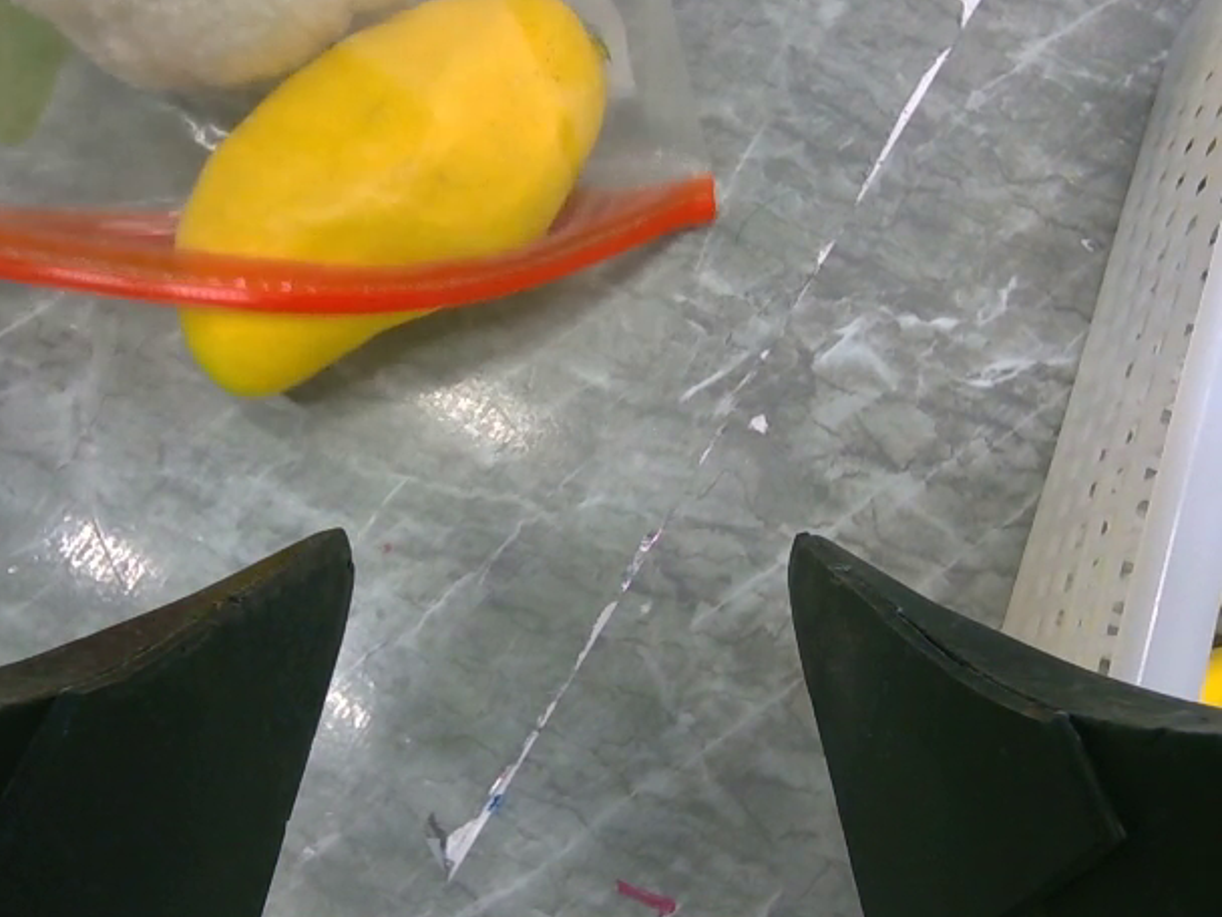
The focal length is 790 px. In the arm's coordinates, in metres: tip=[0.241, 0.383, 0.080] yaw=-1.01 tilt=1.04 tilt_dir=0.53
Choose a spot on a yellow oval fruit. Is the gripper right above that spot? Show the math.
Yellow oval fruit: at (433, 139)
Where the gripper would land: (565, 565)
Error right in the picture ~ -0.031 m
Error up in the picture ~ 0.092 m
Picture right, in the arm's axes = (cos(yaw), sin(yaw)) = (cos(-1.01), sin(-1.01)) = (0.532, -0.847)
Picture up, in the arm's axes = (-sin(yaw), cos(yaw)) = (0.847, 0.532)
Move = error right * picture right + error up * picture up = -0.031 * (0.532, -0.847) + 0.092 * (0.847, 0.532) = (0.061, 0.075) m
Goal = tip + move = (0.241, 0.383) + (0.061, 0.075) = (0.302, 0.458) m
Distance to move = sqrt(0.061**2 + 0.075**2) = 0.097 m
Lined up (within 0.02 m)? 0.097 >= 0.02, so no
